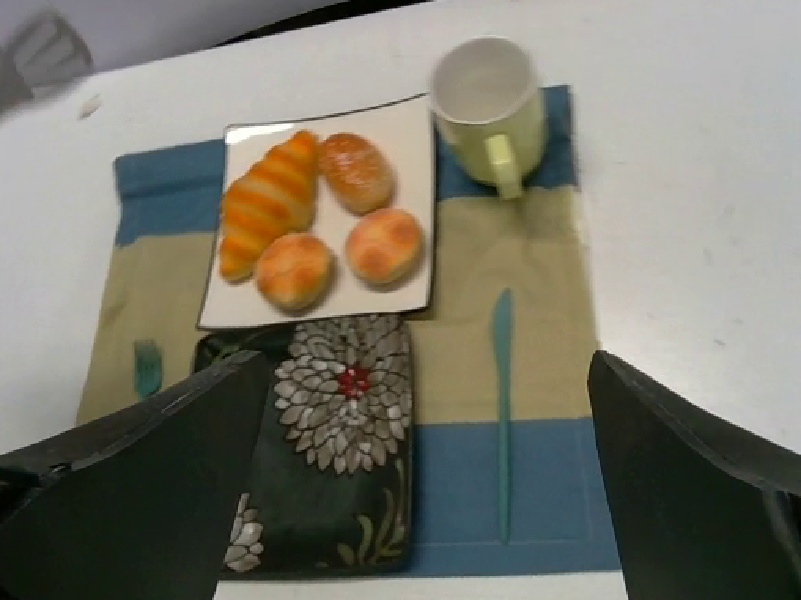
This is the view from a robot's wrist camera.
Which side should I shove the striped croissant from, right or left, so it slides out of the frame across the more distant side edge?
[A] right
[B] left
[B] left
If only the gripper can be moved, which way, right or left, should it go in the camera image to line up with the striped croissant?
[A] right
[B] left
[B] left
